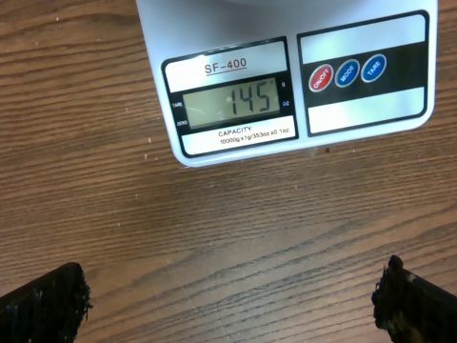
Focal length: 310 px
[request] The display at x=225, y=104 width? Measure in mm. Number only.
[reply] 18
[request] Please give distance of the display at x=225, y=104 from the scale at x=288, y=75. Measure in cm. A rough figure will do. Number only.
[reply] 4
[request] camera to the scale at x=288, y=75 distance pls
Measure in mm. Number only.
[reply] 168
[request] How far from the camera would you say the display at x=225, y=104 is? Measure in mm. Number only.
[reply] 173
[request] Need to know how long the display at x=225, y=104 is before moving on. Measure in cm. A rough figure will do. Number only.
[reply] 5
